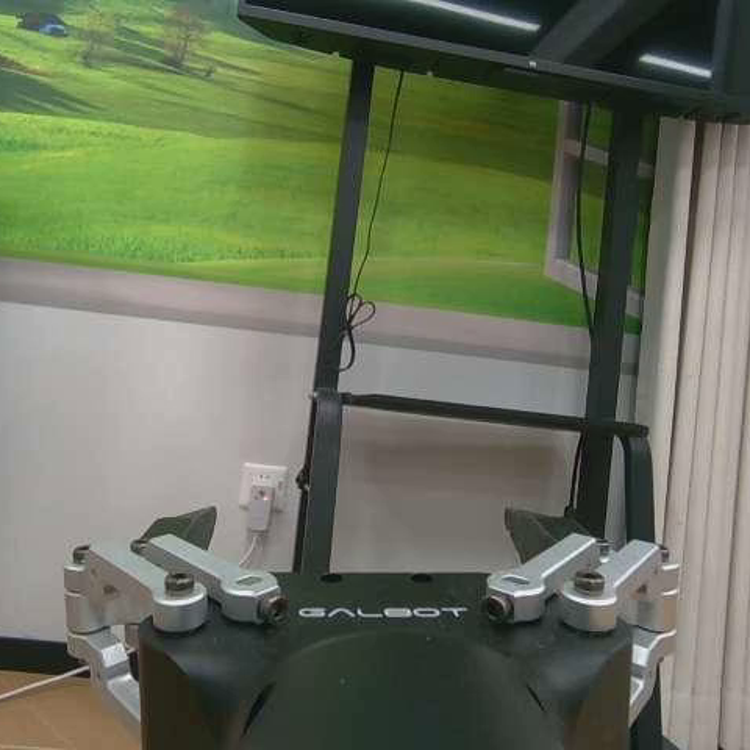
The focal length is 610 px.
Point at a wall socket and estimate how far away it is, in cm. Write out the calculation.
Location: (257, 475)
Opposite edges: (241, 484), (288, 489)
Size in the image = sqrt((288 - 241)^2 + (489 - 484)^2) = 47 px
True size ≈ 9.0 cm
Depth = focal length * true size / size in the image = 610 * 9.0 / 47 = 116.8 cm
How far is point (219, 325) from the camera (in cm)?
118.9
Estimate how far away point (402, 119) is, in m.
1.22
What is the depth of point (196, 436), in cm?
118.1
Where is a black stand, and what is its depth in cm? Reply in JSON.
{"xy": [319, 475], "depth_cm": 92.1}
